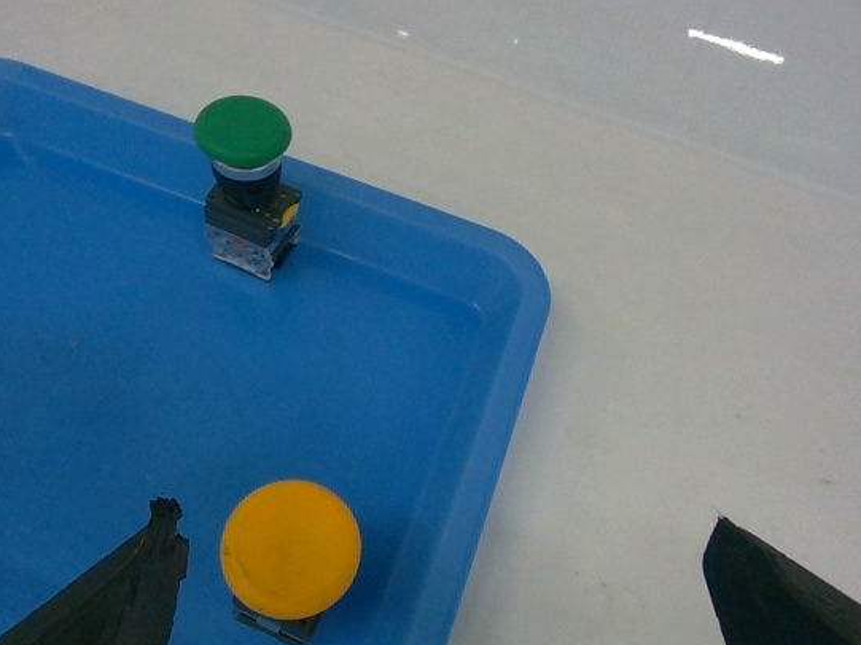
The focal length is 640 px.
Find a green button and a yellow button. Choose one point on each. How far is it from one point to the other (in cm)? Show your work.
Green button: at (244, 132), depth ≈ 24.7 cm
Yellow button: at (290, 548), depth ≈ 17.3 cm
Gap in the image plane ≈ 14.6 cm
Depth gap = 24.7 - 17.3 = 7.4 cm
Straight-line distance = sqrt(gap in the image plane^2 + depth gap^2) = sqrt(14.6^2 + 7.4^2) = 16.4 cm
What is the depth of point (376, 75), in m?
0.40
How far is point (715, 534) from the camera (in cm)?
10.2
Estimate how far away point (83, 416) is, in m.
0.27
